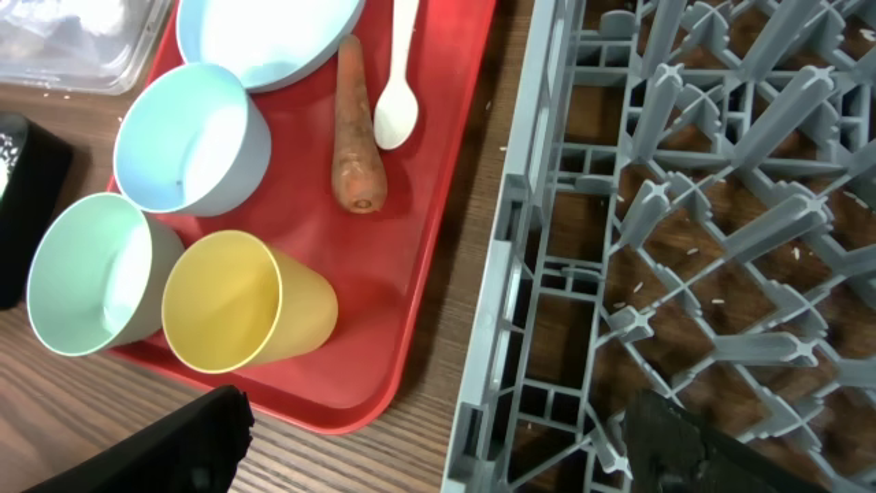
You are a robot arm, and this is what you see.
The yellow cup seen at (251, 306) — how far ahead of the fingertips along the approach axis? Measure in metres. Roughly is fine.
~0.18 meters
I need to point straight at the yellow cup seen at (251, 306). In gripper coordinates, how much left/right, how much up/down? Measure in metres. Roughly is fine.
left by 0.12 meters, down by 0.09 meters
